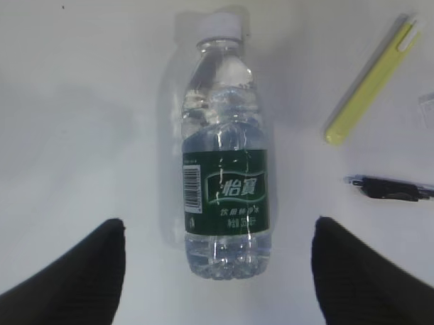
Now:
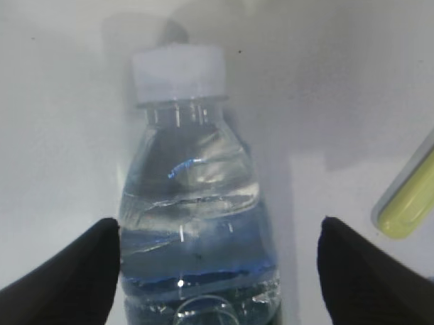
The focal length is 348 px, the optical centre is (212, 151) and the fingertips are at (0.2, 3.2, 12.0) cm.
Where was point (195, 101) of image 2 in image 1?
[226, 42]
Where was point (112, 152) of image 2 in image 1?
[177, 76]
